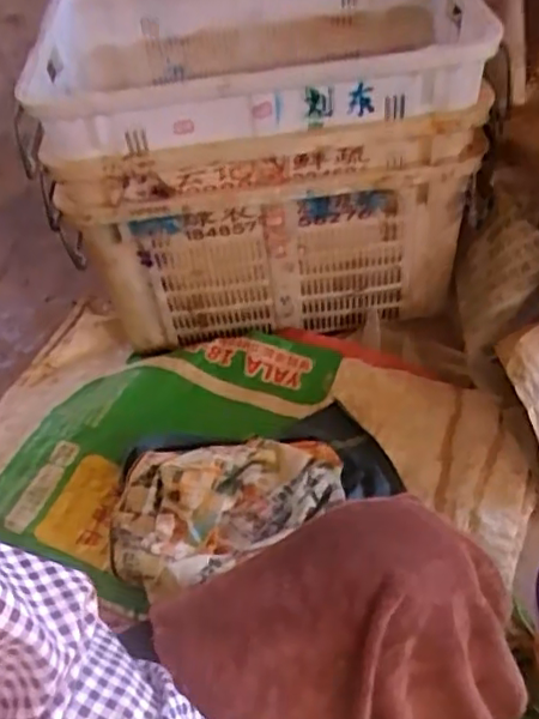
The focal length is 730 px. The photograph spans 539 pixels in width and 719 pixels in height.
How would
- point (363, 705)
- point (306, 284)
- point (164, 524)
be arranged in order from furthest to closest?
point (306, 284) → point (164, 524) → point (363, 705)

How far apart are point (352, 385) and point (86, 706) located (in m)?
0.928

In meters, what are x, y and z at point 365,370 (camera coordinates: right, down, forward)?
(0.168, 0.020, 1.266)

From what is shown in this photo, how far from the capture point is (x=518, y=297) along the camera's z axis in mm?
1242

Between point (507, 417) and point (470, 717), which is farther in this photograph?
point (507, 417)

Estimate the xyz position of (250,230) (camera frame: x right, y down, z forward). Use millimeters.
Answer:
(-28, -197, 1120)

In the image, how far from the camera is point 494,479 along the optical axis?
110.5cm

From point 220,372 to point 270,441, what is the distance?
0.235 m

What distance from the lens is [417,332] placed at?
1389 mm

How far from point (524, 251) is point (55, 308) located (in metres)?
0.859

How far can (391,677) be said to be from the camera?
457 millimetres

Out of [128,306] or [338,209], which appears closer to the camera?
[338,209]

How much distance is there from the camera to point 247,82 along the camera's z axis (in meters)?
0.955

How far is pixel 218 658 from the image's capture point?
0.456 metres

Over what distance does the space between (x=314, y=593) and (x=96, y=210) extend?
0.732 m

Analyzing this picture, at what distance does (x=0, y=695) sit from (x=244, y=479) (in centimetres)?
70.3

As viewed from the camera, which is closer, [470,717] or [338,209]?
[470,717]

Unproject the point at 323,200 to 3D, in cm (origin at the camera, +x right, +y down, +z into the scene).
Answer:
(8.3, -24.1, 111.4)

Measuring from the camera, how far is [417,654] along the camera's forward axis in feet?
1.525

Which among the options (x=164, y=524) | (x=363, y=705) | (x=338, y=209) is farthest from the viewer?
(x=338, y=209)

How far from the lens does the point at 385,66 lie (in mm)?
969

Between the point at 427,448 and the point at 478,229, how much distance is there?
401mm

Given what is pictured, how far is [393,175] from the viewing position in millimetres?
1106
